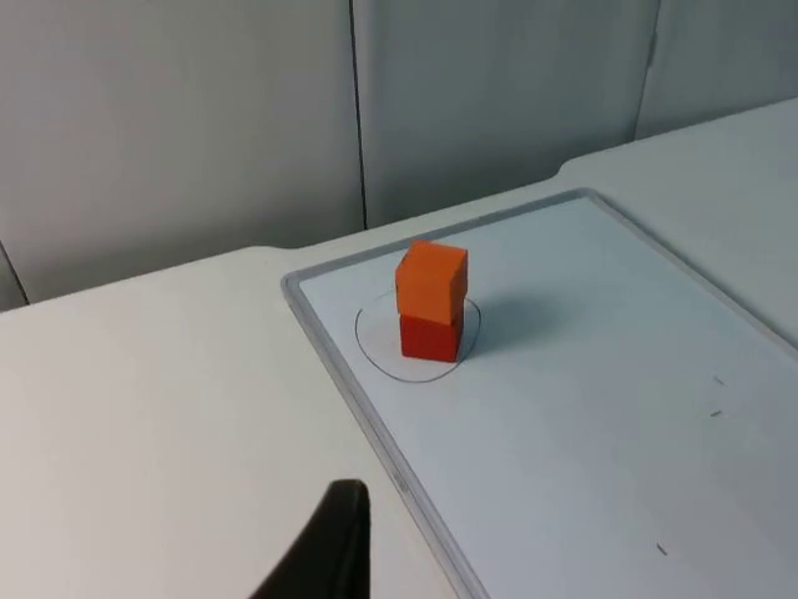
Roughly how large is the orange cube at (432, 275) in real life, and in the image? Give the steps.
Real size ≈ 6.6 cm
Endpoints: (423, 318), (439, 244)
Size in pixels = √((439 − 423)² + (318 − 244)²) = 76 px
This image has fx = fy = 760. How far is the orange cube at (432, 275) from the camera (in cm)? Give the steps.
Depth = focal length × real size ÷ size in pixels = 760 × 6.6 ÷ 76 = 66.0 cm
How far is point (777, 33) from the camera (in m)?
1.060
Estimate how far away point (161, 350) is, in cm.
73.4
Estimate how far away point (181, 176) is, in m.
0.828
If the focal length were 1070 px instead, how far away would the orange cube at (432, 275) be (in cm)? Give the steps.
Depth = focal length × real size ÷ size in pixels = 1070 × 6.6 ÷ 76 = 92.9 cm
